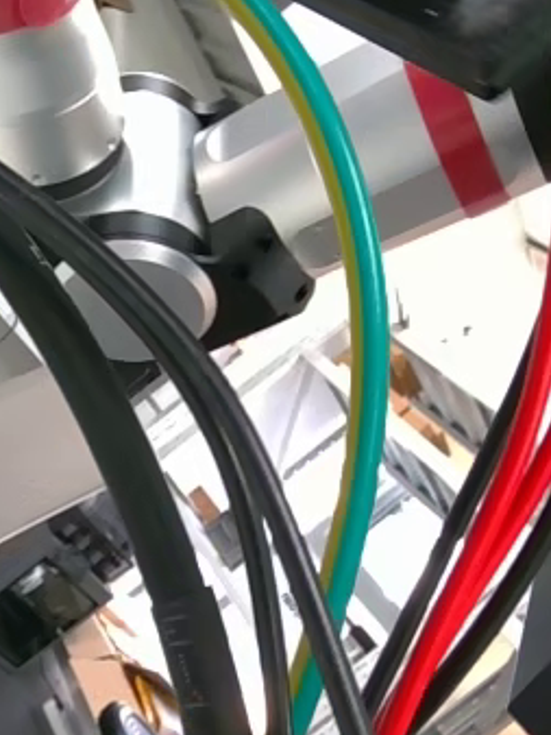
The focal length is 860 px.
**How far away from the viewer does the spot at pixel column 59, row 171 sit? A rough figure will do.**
Approximately 37cm.

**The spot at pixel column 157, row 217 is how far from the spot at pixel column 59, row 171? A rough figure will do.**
I'd say 5cm.

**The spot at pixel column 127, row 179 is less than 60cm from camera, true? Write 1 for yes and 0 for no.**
1

